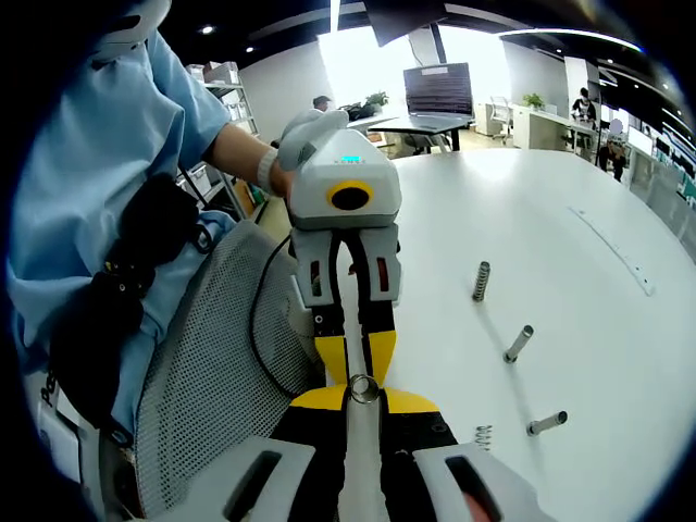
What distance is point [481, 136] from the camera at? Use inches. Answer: 128.3 inches
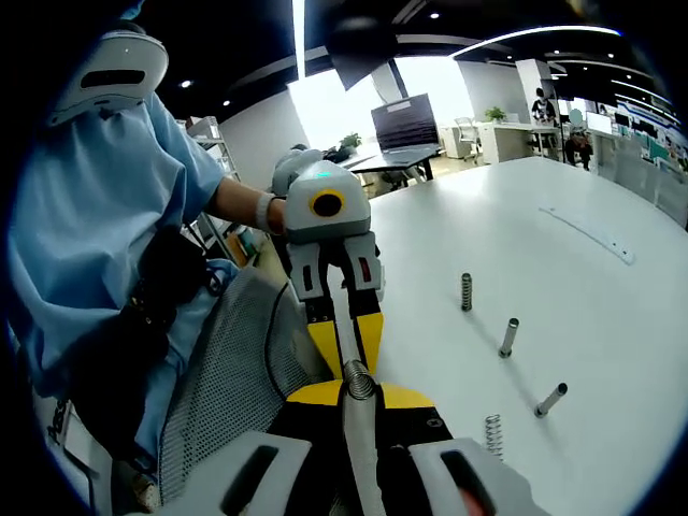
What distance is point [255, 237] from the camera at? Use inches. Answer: 110.8 inches
